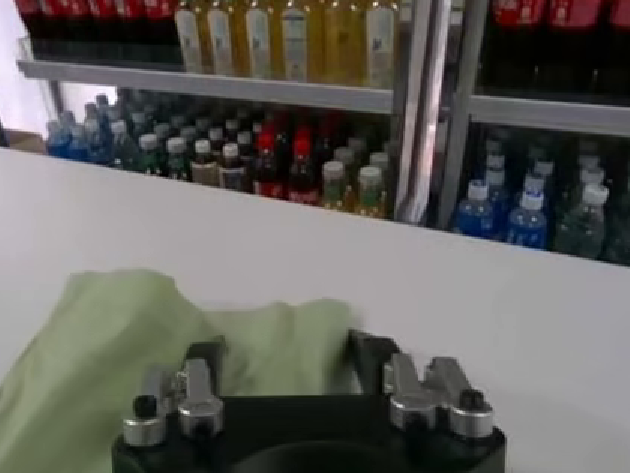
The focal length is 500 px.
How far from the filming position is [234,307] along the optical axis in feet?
0.84

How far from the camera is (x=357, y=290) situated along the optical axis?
26.4cm

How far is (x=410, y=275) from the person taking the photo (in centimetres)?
27.5

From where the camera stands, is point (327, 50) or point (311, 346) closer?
point (311, 346)

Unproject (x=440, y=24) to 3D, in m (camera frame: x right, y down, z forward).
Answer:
(0.153, -0.260, 0.626)

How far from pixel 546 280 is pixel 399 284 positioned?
0.08m

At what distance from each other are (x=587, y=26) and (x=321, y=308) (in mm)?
633

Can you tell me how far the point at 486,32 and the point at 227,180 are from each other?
51.9 centimetres

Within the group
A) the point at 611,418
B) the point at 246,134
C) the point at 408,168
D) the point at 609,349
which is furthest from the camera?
the point at 246,134

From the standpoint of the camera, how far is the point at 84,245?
0.31 m

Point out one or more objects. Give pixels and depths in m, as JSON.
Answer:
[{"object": "green cloth", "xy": [81, 368], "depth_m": 0.191}]

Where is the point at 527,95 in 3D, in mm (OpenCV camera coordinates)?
(299, -199, 727)

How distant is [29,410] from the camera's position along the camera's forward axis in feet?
0.59

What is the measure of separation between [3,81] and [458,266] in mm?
2345

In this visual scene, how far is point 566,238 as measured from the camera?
785 mm

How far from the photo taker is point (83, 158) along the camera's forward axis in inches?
44.92

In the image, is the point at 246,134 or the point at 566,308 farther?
the point at 246,134

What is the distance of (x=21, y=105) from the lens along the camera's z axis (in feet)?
6.77
